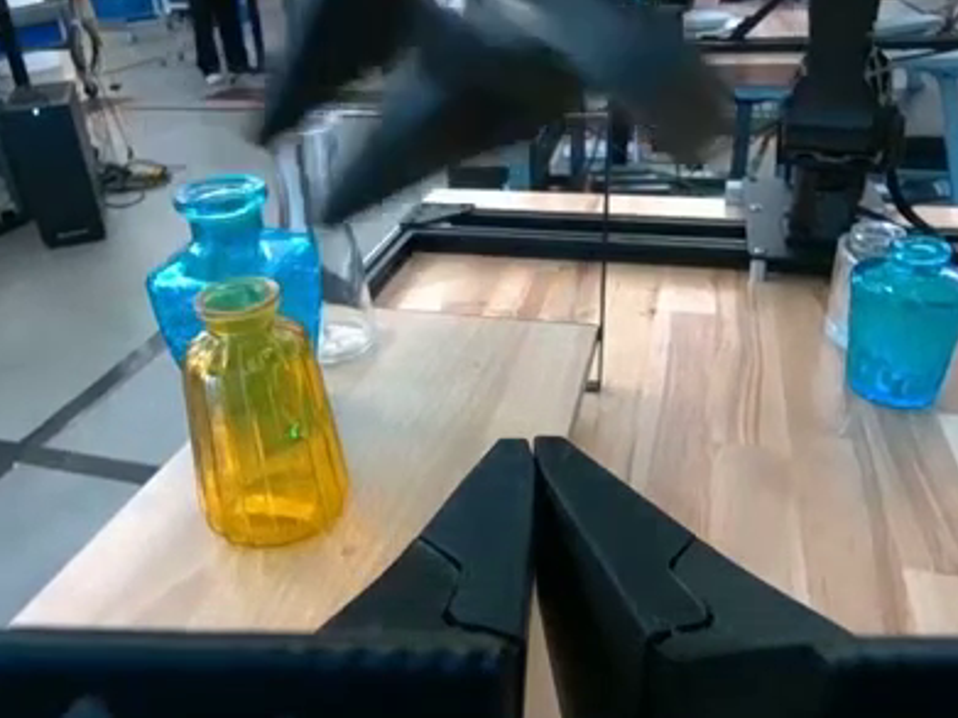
Move the amber vase at <265, 420>, not the camera: which way, horizontally, gets it centred in the image?
[A] left [B] right
=> [B]
In the picture, does the path from the teal vase at <238, 258> to the amber vase at <265, 420> go down or up?
[A] up [B] down
=> [B]
Is the amber vase at <265, 420> too wide to fit between gripper fingers opened all the way to 30 millimeters?
[A] Yes [B] No
=> [A]
Would the teal vase at <238, 258> need to be nudged right or left to be horizontally centred in the image?
[A] left [B] right
=> [B]
